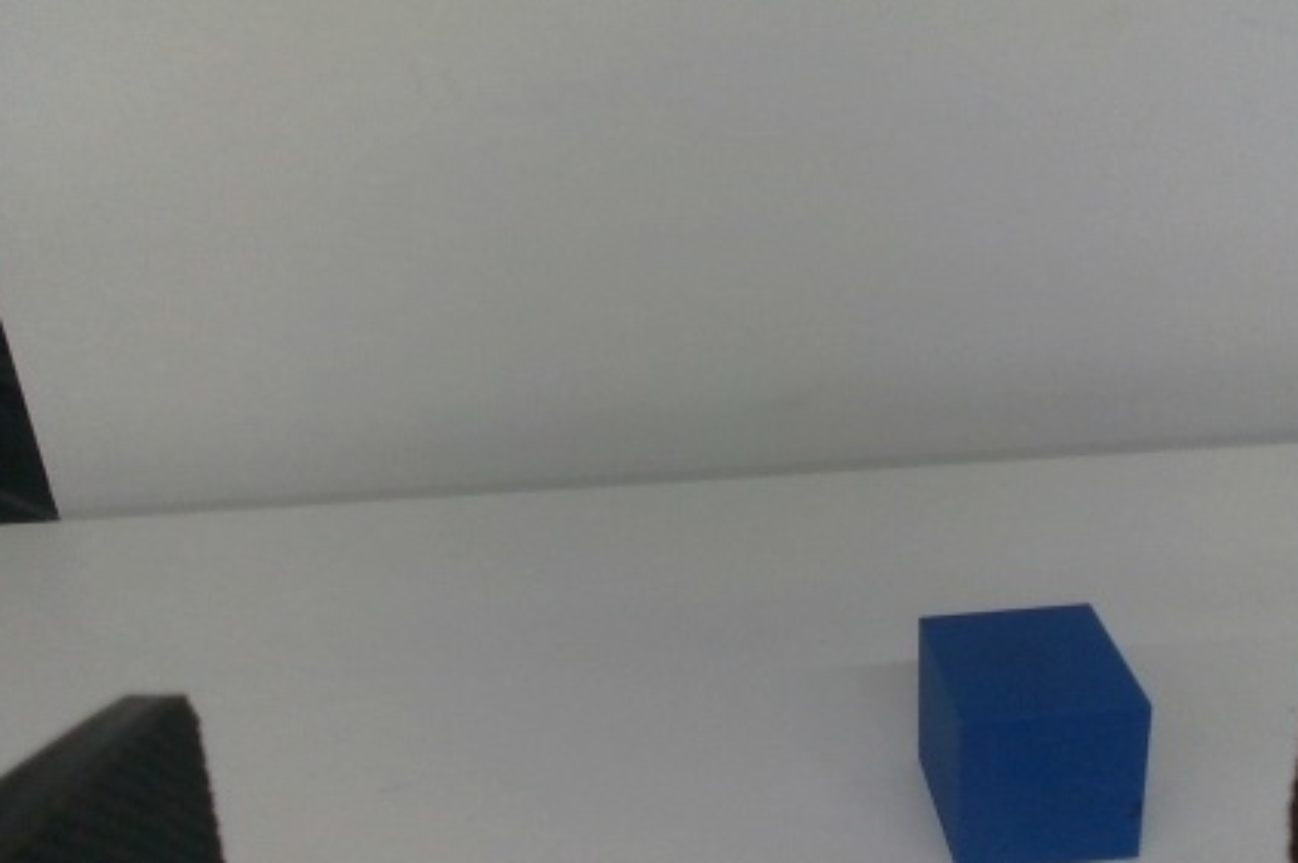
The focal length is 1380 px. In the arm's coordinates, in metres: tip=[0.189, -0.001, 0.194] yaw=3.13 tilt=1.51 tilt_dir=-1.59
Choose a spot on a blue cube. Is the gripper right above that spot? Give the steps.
Blue cube: pixel (1033, 732)
Where the gripper would land: below the image
Offset right in the image ≈ 0.078 m
Offset up in the image ≈ 0.191 m
Image right, in the arm's axes = (cos(yaw), sin(yaw)) = (cos(3.13), sin(3.13)) = (-1.000, 0.012)
Image up, in the arm's axes = (-sin(yaw), cos(yaw)) = (-0.012, -1.000)
Move = offset right · image right + offset up · image up = 0.078 · (-1.000, 0.012) + 0.191 · (-0.012, -1.000) = (-0.080, -0.190) m
Target = tip + move = (0.189, -0.001) + (-0.080, -0.190) = (0.109, -0.191) m
Distance to move = √((-0.080)² + (-0.190)²) = 0.206 m
Lined up (within 0.02 m)? 0.206 ≥ 0.02, so no
